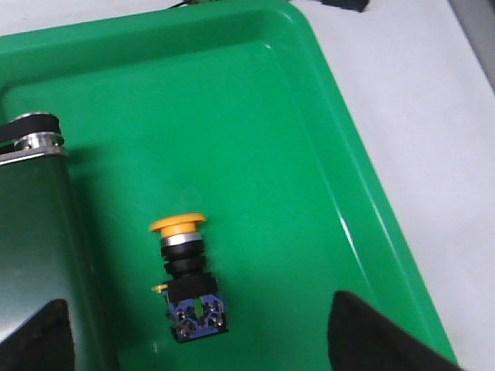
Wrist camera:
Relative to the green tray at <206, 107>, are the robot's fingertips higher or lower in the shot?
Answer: lower
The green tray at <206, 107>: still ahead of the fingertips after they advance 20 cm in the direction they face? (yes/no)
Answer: yes
